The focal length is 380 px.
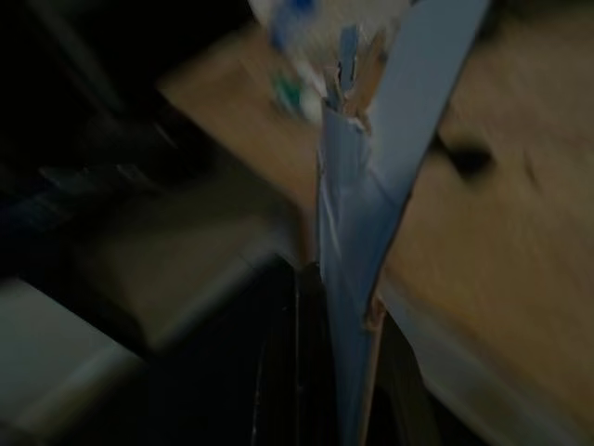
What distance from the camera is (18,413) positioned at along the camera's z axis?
0.903m

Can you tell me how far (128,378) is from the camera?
89.3 cm

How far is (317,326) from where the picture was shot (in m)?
0.074

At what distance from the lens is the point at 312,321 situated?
7.4 centimetres

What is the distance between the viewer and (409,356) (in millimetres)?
70

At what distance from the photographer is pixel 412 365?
2.69 inches
